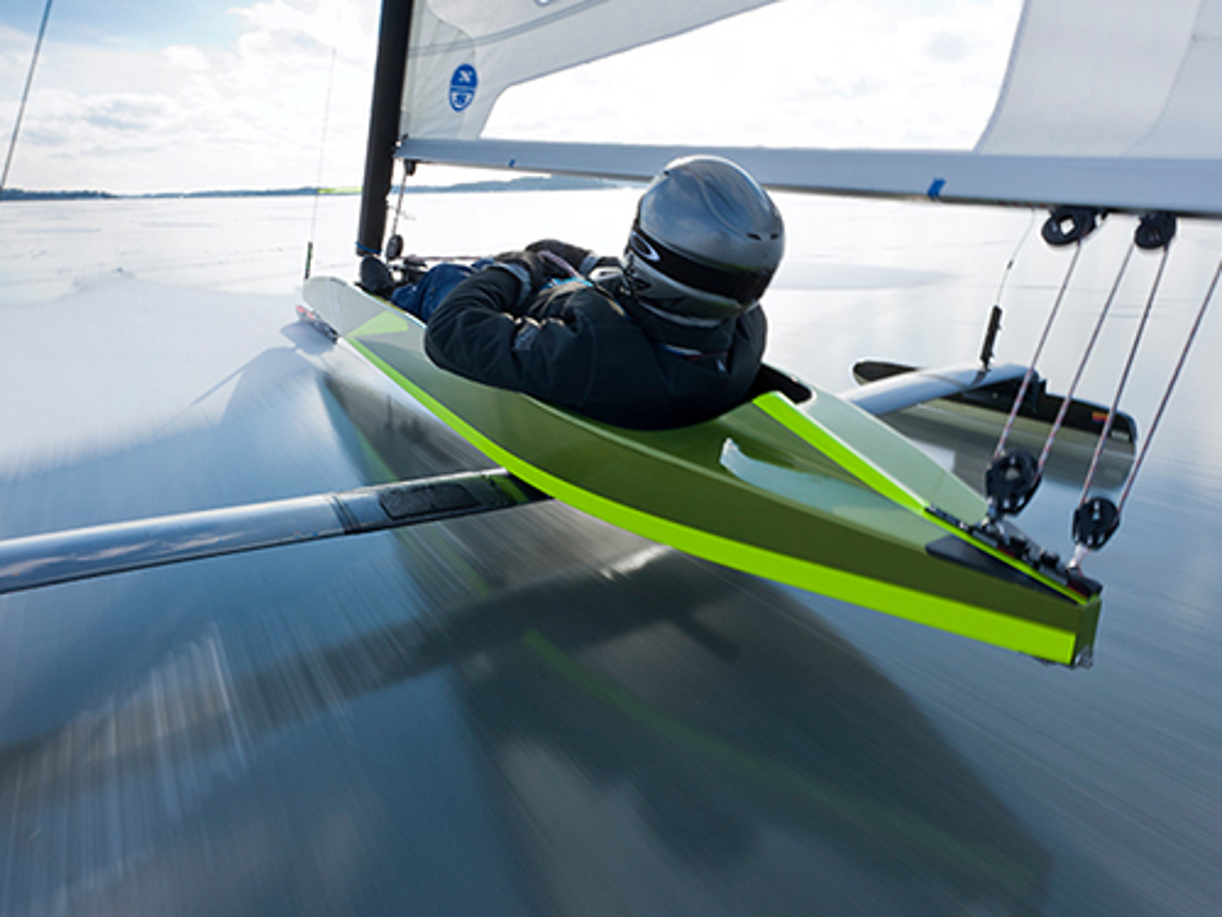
Q1. Check whether the width of the black helmet at (702,240) is under 0.2 m.
A1. No.

